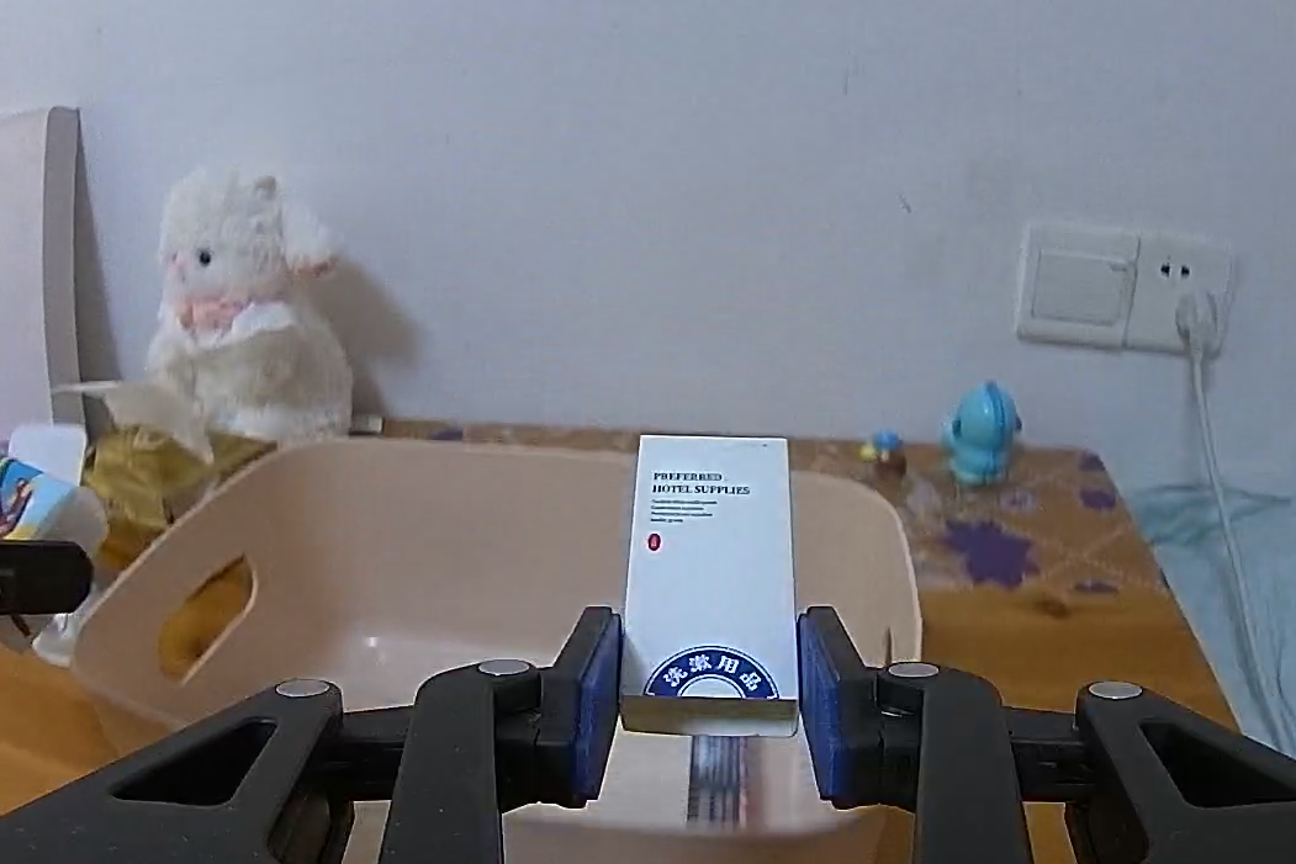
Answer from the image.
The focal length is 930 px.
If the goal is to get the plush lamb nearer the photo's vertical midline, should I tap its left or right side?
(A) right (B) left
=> B
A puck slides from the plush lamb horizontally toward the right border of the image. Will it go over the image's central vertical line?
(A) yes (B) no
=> A
